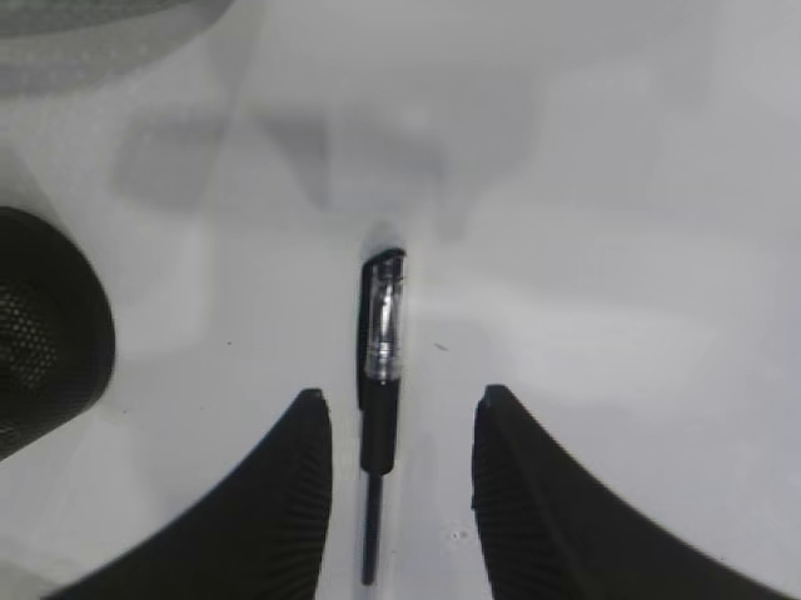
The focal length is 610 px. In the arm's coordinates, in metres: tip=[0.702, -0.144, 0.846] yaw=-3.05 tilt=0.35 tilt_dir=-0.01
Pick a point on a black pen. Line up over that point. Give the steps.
Black pen: at (382, 274)
Spot straight below the gripper: (458, 300)
Gap right in the picture ≈ -0.019 m
Gap up in the picture ≈ 0.008 m
Picture right, in the arm's axes = (cos(yaw), sin(yaw)) = (cos(-3.05), sin(-3.05)) = (-0.996, -0.091)
Picture up, in the arm's axes = (-sin(yaw), cos(yaw)) = (0.091, -0.996)
Move = gap right × picture right + gap up × picture up = -0.019 × (-0.996, -0.091) + 0.008 × (0.091, -0.996) = (0.020, -0.006) m
Goal = tip + move = (0.702, -0.144) + (0.020, -0.006) = (0.722, -0.150) m
Distance to move = √(0.020² + (-0.006)²) = 0.021 m
Lined up before moving (within 0.02 m)? 0.021 ≥ 0.02, so no
